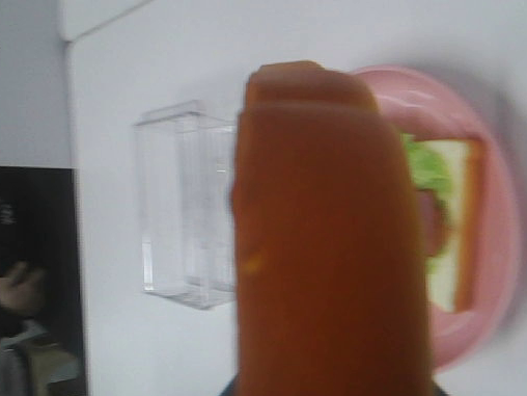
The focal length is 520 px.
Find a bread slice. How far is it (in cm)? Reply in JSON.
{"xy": [451, 269], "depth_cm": 32.6}
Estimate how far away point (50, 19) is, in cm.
82.0
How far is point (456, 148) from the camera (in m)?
0.323
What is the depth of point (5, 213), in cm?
115.7
